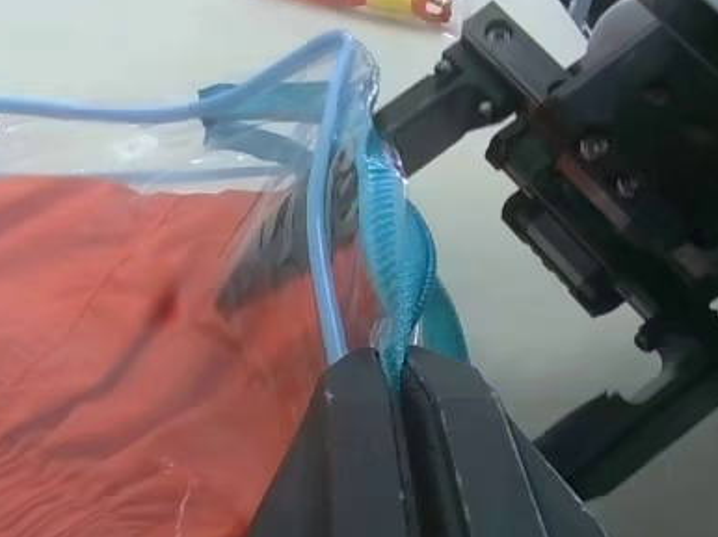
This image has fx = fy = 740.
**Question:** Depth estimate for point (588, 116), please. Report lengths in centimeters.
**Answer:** 14.5 centimeters

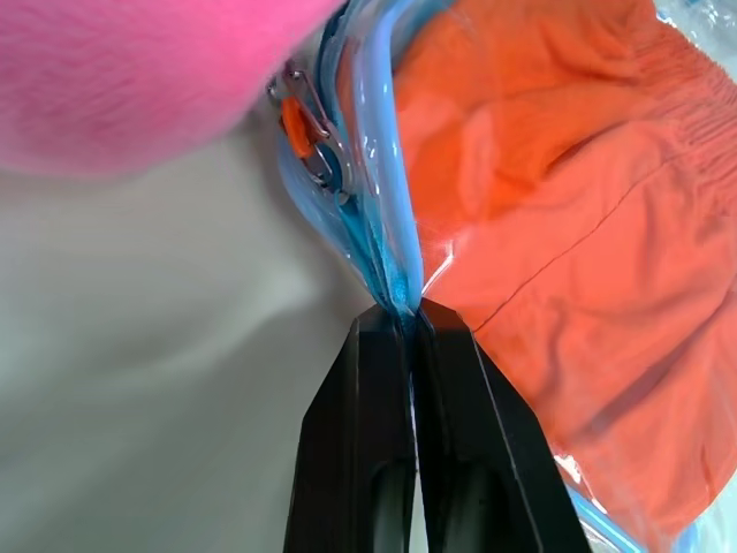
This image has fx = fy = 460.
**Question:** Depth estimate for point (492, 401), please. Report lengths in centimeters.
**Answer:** 6.6 centimeters

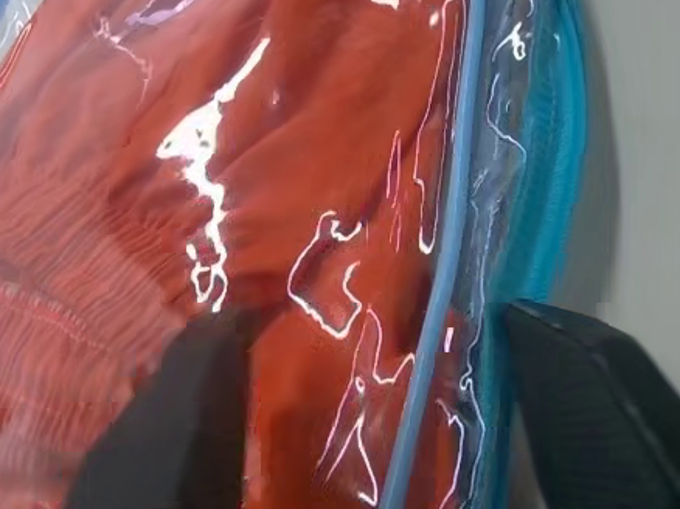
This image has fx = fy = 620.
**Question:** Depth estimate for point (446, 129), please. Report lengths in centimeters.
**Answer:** 11.6 centimeters

